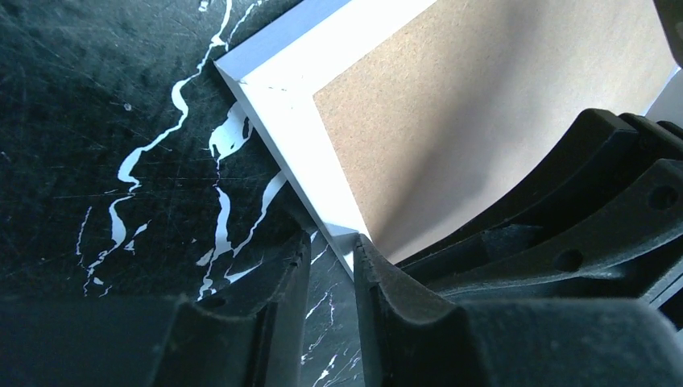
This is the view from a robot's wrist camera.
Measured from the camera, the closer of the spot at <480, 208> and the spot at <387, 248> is the spot at <387, 248>.
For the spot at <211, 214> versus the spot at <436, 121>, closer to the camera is the spot at <211, 214>.
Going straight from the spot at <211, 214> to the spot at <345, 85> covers 5.9cm.
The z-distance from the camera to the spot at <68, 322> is 3.2cm.
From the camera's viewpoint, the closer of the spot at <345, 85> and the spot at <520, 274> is the spot at <345, 85>.
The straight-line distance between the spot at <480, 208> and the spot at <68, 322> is 23.9cm.
